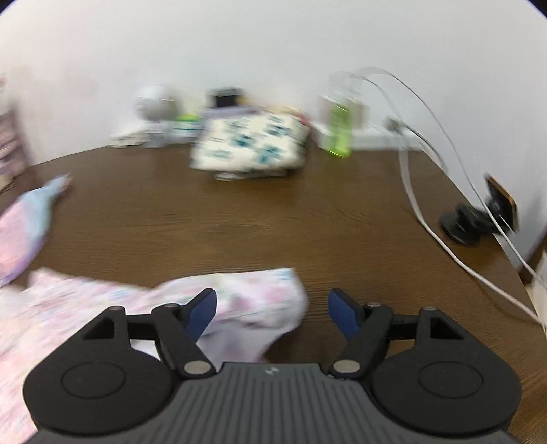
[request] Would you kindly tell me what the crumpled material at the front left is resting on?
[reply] It is resting on the table.
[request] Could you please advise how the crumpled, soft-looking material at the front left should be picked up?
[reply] Pinch a raised fold gently between the fingers and lift it slowly so it doesn't snag.
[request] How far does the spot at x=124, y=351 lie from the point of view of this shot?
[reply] About 5.5 centimeters from the camera.
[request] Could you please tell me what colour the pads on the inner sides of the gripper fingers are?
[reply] The pads are blue.
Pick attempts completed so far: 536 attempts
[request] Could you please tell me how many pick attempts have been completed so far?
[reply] 536 attempts
